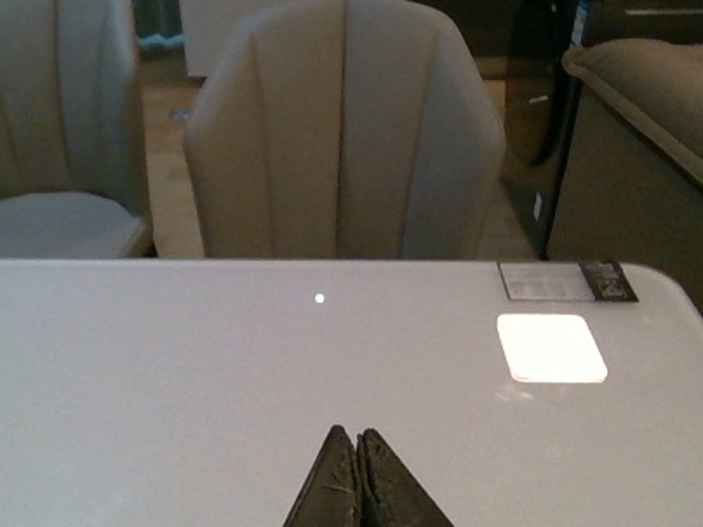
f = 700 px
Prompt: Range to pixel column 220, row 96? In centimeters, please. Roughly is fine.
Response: Estimated at 95 cm.

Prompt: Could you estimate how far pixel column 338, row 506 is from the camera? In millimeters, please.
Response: That's 80 mm.

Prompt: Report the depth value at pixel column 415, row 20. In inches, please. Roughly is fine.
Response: Estimated at 39 in.

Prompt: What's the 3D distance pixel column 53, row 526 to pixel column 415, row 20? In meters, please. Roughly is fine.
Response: 0.80 m or so.

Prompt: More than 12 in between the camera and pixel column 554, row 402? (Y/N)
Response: Y

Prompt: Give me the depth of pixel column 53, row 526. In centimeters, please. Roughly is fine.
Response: Close to 48 cm.

